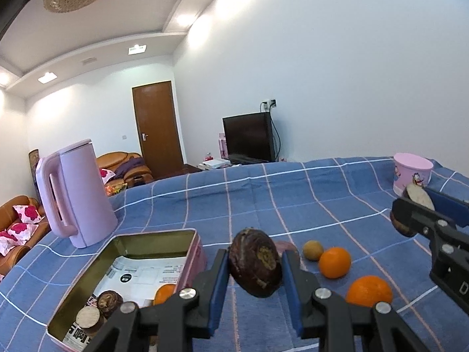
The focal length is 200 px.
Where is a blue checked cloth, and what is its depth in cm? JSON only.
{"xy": [261, 203], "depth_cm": 40.3}
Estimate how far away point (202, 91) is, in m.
2.632
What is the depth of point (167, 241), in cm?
26.4
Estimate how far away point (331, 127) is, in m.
1.246
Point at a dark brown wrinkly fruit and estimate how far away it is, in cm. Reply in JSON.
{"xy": [254, 266], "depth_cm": 10.4}
